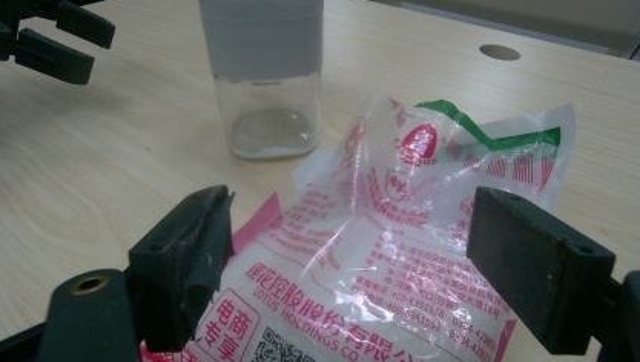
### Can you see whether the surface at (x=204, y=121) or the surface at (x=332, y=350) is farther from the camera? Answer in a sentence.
In this photo, of the surface at (x=204, y=121) and the surface at (x=332, y=350), the more distant one is the surface at (x=204, y=121).

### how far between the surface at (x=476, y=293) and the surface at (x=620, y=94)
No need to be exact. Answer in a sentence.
The surface at (x=476, y=293) and the surface at (x=620, y=94) are 340 mm apart.

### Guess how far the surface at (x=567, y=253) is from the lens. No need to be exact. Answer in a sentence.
From where the picture was taken, the surface at (x=567, y=253) is about 66 mm away.

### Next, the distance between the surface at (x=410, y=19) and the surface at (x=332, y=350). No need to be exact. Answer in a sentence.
From the surface at (x=410, y=19) to the surface at (x=332, y=350) it is 492 mm.

